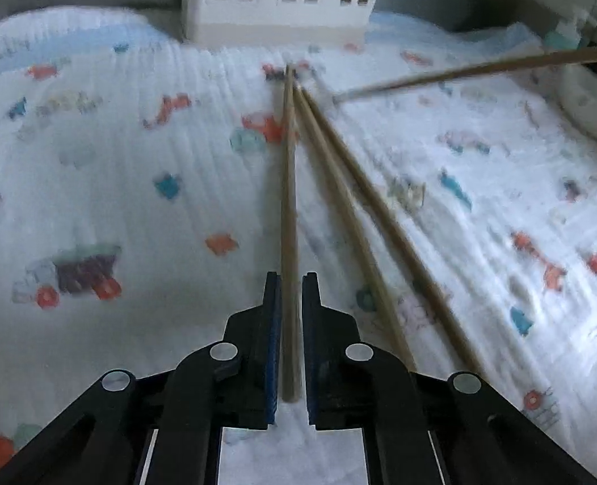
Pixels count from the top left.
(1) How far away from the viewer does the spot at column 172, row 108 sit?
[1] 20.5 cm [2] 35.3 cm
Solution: 1
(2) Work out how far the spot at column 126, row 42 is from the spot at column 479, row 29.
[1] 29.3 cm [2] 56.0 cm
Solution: 2
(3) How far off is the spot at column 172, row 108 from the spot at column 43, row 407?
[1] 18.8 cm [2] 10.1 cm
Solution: 1
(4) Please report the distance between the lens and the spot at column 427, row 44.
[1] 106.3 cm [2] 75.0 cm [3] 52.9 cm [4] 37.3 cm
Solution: 4
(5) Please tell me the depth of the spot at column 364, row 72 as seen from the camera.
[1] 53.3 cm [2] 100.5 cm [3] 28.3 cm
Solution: 3
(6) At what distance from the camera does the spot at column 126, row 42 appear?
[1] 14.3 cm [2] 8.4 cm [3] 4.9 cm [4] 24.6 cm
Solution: 4
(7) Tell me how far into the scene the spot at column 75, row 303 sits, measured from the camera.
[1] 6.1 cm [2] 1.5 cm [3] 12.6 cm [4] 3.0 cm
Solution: 3
